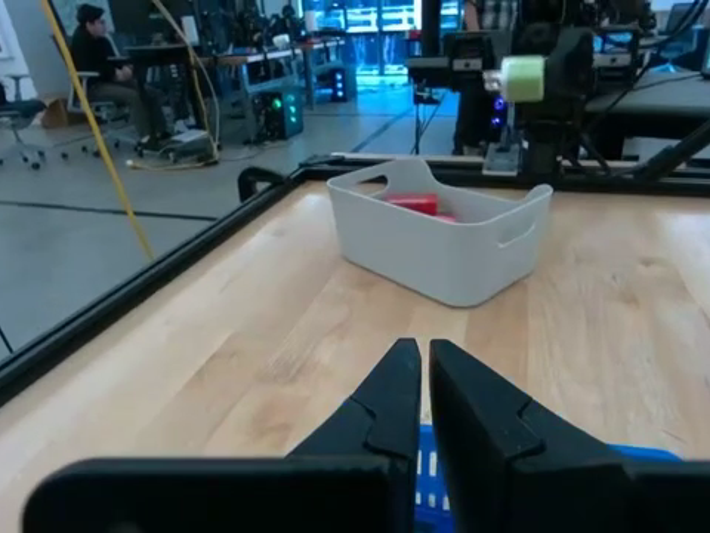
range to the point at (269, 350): 38.3 cm
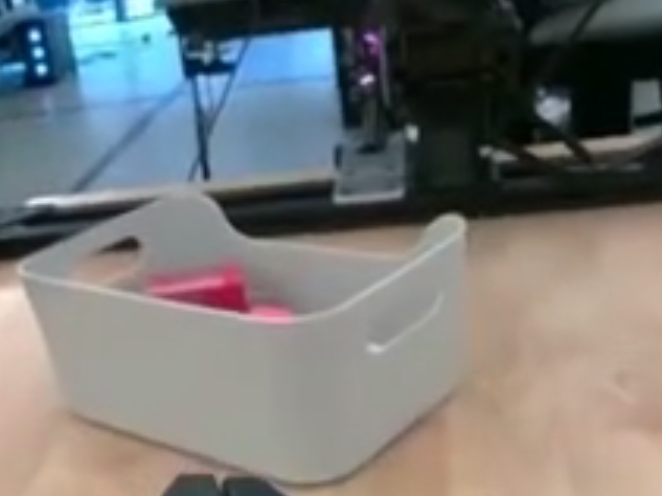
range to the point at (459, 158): 75.2 cm
